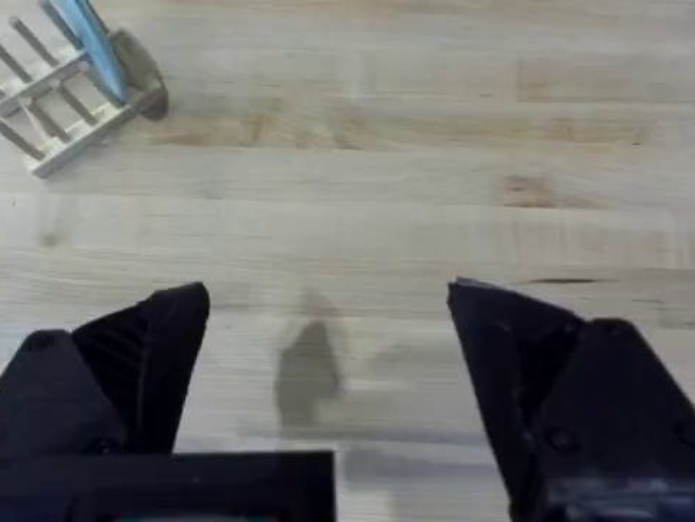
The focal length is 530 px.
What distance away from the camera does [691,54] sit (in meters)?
0.453

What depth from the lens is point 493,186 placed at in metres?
0.428

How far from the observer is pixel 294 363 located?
39.8 centimetres

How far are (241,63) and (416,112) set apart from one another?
0.157m

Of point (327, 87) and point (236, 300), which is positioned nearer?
point (236, 300)

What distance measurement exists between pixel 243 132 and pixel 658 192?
1.100 feet

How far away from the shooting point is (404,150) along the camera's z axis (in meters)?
0.434

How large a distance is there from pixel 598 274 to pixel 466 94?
0.178m

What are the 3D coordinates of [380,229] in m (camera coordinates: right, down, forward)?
(0.025, -0.025, 0.420)

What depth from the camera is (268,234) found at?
419 mm

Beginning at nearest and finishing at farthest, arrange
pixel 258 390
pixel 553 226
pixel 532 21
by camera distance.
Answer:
pixel 258 390, pixel 553 226, pixel 532 21

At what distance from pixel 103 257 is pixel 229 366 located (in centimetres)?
13.5

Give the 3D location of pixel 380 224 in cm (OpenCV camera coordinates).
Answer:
(2.6, -2.9, 42.1)

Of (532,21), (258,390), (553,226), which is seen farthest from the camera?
(532,21)

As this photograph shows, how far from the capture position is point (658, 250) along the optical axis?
417 millimetres

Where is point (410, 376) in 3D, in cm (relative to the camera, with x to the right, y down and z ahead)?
(4.6, 8.5, 39.6)

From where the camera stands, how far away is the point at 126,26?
459 mm

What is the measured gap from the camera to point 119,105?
1.385 ft

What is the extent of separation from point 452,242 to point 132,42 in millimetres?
325

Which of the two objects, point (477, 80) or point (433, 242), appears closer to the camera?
point (433, 242)

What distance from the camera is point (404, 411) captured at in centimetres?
39.1

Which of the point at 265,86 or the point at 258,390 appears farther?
the point at 265,86

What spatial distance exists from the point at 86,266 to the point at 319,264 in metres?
0.186
